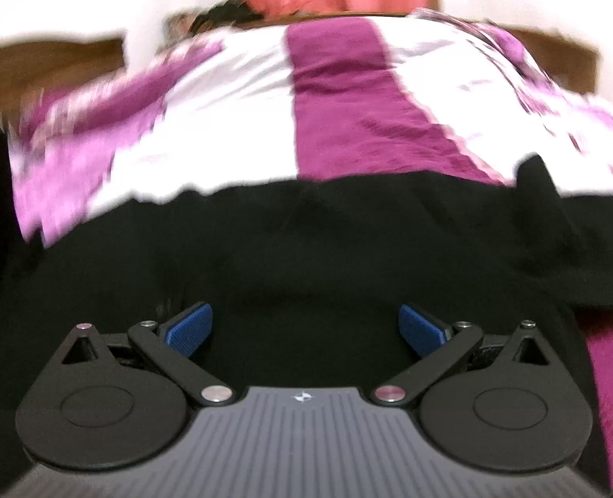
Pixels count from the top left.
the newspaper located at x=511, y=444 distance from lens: Not found
pixel x=344, y=347 camera depth: 13 centimetres
purple-and-white bedspread position in the image: x=235, y=110
pixel x=468, y=11 / pixel x=250, y=363 distance: 305 centimetres
